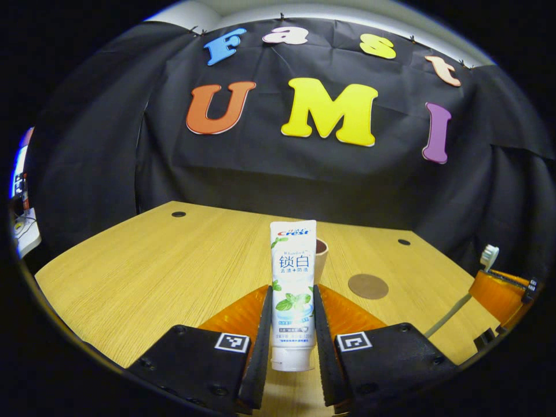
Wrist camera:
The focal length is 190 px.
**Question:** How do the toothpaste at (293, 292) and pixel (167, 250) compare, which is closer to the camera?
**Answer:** It's the toothpaste at (293, 292).

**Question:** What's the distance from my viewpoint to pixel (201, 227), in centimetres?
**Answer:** Close to 51.7 cm.

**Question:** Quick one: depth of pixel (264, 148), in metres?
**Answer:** About 0.633 m from the camera.

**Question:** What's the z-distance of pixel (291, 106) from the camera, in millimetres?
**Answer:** Roughly 581 mm.

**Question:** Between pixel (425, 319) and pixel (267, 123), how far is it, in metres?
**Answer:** About 0.776 m.

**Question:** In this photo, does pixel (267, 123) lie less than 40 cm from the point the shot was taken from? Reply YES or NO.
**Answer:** NO

